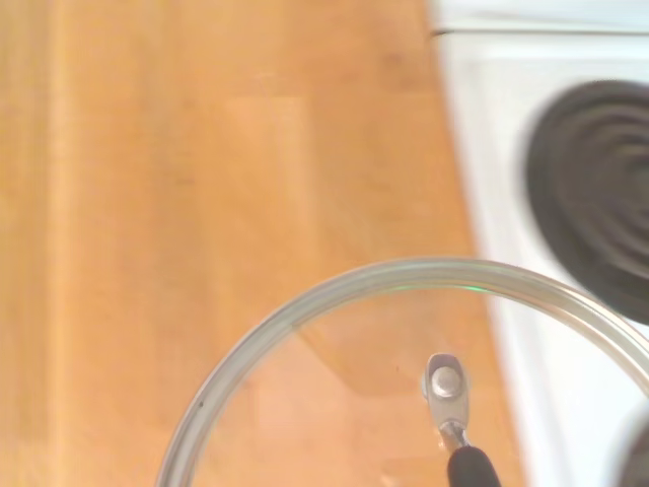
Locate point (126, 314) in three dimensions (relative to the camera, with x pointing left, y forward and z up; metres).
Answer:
(0.115, 0.341, -0.037)

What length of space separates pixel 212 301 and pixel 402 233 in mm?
123

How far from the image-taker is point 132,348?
33.6 centimetres

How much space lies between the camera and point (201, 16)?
0.404 meters

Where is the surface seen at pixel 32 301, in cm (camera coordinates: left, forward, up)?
(16.4, 33.5, -3.0)

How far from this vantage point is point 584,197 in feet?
1.373

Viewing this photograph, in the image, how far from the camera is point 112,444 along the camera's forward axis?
320 mm

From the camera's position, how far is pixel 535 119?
43.5 cm

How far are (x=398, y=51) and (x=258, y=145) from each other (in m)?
0.121

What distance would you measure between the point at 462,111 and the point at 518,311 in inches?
5.70

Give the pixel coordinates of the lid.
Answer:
[406,381]

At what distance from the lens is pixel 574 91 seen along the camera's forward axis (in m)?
0.447

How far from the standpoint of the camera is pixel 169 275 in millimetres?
350

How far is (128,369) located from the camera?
332 mm

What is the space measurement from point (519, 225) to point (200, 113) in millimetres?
220

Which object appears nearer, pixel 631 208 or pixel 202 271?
pixel 202 271

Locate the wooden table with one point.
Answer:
[203, 182]
